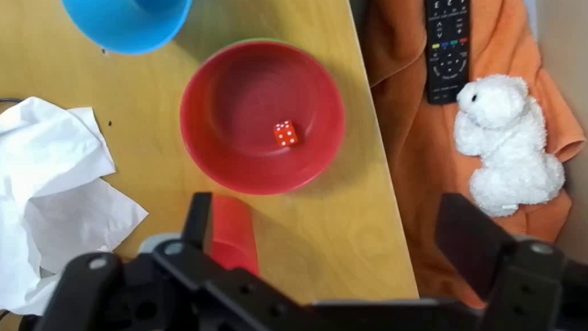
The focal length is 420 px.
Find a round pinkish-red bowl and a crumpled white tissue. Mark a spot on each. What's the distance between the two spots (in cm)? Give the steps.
Round pinkish-red bowl: pixel (264, 87), depth ≈ 33.8 cm
Crumpled white tissue: pixel (6, 207), depth ≈ 33.6 cm
Gap in the image plane ≈ 23.0 cm
Depth gap = 33.8 − 33.6 = 0.2 cm
Straight-line distance = √(gap in the image plane² + depth gap²) = √(23.0² + 0.2²) = 23.0 cm
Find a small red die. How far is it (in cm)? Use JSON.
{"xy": [284, 134], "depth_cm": 34.0}
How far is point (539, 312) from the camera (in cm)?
8.4
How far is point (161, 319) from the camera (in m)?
0.12
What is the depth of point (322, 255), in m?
0.42
